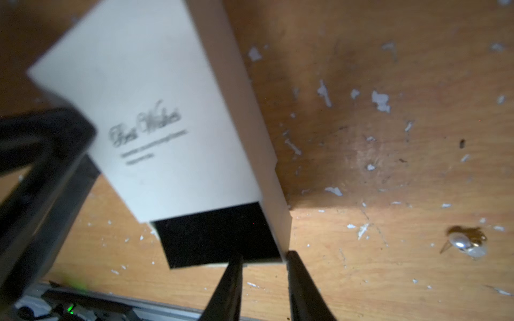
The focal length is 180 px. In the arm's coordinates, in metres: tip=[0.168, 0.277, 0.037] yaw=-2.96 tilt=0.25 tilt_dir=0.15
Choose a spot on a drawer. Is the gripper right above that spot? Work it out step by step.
Drawer: at (216, 236)
Going straight down, the gripper lands at: (267, 263)
Error right in the image ≈ -0.026 m
Error up in the image ≈ 0.012 m
Image right, in the arm's axes = (cos(yaw), sin(yaw)) = (cos(-2.96), sin(-2.96)) = (-0.984, -0.181)
Image up, in the arm's axes = (-sin(yaw), cos(yaw)) = (0.181, -0.984)
Move = error right × image right + error up × image up = -0.026 × (-0.984, -0.181) + 0.012 × (0.181, -0.984) = (0.028, -0.007) m
Goal = tip + move = (0.168, 0.277) + (0.028, -0.007) = (0.196, 0.270) m
Distance to move = √(0.028² + (-0.007)²) = 0.029 m
Lined up (within 0.02 m)? 0.029 ≥ 0.02, so no
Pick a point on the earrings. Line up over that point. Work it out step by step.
Earrings: at (467, 243)
Going straight down, the gripper lands at: (267, 263)
Error right in the image ≈ 0.100 m
Error up in the image ≈ 0.009 m
Image right, in the arm's axes = (cos(yaw), sin(yaw)) = (cos(-2.96), sin(-2.96)) = (-0.984, -0.181)
Image up, in the arm's axes = (-sin(yaw), cos(yaw)) = (0.181, -0.984)
Move = error right × image right + error up × image up = 0.100 × (-0.984, -0.181) + 0.009 × (0.181, -0.984) = (-0.097, -0.027) m
Goal = tip + move = (0.168, 0.277) + (-0.097, -0.027) = (0.071, 0.250) m
Distance to move = √((-0.097)² + (-0.027)²) = 0.101 m
Lined up before moving (within 0.02 m)? 0.101 ≥ 0.02, so no
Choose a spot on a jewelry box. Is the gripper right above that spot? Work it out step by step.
Jewelry box: at (156, 111)
Going straight down, the gripper lands at: (267, 263)
Error right in the image ≈ -0.042 m
Error up in the image ≈ 0.073 m
Image right, in the arm's axes = (cos(yaw), sin(yaw)) = (cos(-2.96), sin(-2.96)) = (-0.984, -0.181)
Image up, in the arm's axes = (-sin(yaw), cos(yaw)) = (0.181, -0.984)
Move = error right × image right + error up × image up = -0.042 × (-0.984, -0.181) + 0.073 × (0.181, -0.984) = (0.055, -0.064) m
Goal = tip + move = (0.168, 0.277) + (0.055, -0.064) = (0.223, 0.213) m
Distance to move = √(0.055² + (-0.064)²) = 0.084 m
Lined up (within 0.02 m)? 0.084 ≥ 0.02, so no
